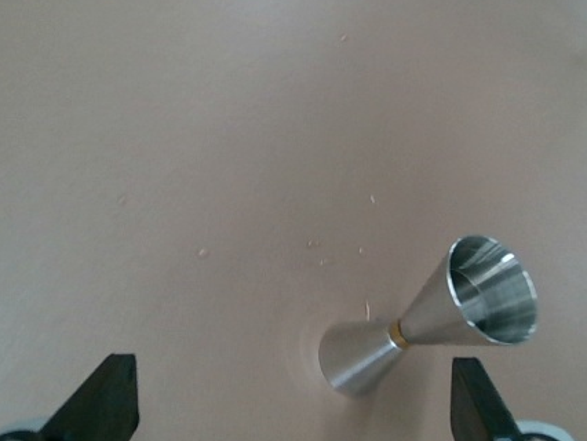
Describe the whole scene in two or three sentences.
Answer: A silver, double-ended jigger with a gold-coloured band at its narrow waist lies on a plain, brownish-beige surface. A few small marks or specks are scattered across the surface. Two dark gripper fingers reach in from the bottom edge of the photo, spread apart.
How far does the camera sit from the jigger near (429, 325)?
Answer: About 23.2 cm.
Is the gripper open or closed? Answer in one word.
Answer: Open
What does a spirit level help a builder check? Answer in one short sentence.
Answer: It helps check whether a surface is perfectly horizontal or vertical.
Can you see if the jigger near (429, 325) is left of the fingertips? (yes/no)
Answer: No.
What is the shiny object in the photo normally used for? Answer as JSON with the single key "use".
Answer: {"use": "measuring liquids for mixed drinks"}
